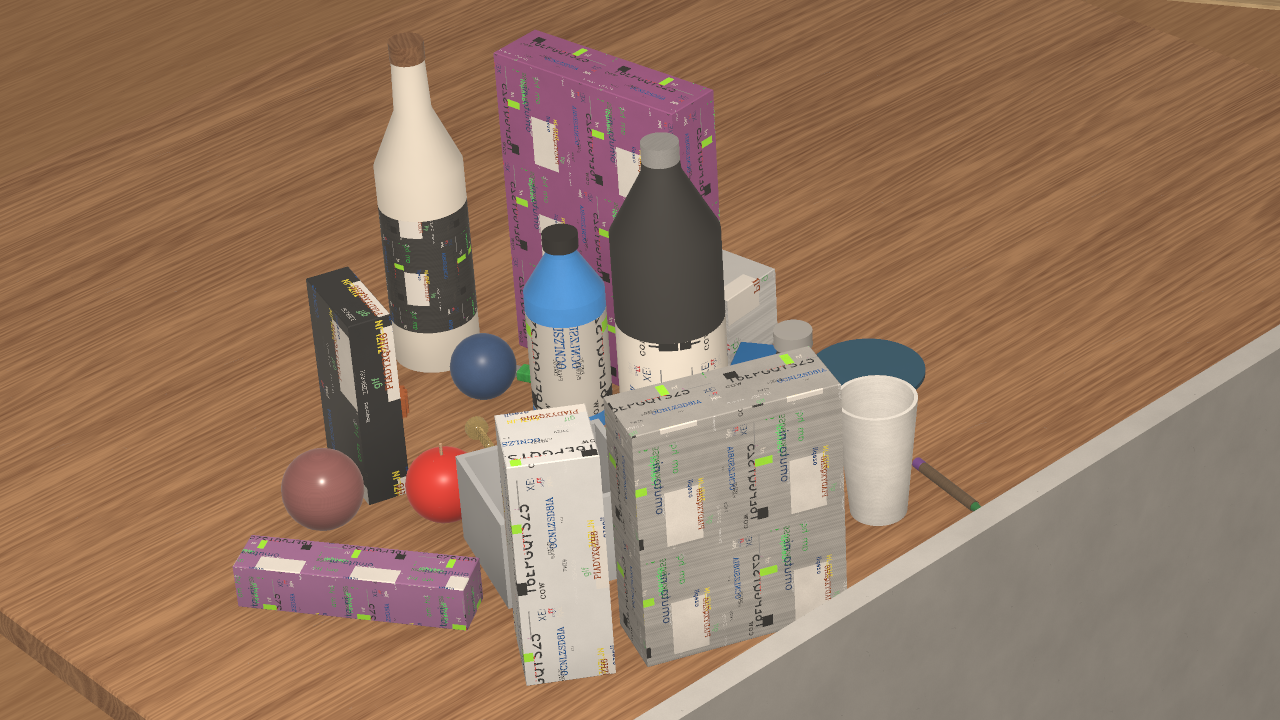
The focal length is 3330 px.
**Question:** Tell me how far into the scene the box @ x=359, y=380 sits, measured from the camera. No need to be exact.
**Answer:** 2.7 m

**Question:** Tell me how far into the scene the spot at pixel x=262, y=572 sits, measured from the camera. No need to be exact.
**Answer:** 2.6 m

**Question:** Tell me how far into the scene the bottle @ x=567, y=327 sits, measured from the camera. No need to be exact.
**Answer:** 2.7 m

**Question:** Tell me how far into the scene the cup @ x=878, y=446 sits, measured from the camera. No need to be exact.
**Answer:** 2.6 m

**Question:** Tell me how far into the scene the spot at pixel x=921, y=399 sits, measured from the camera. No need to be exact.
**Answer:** 2.8 m

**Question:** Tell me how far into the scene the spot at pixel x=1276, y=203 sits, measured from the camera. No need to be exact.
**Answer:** 3.0 m

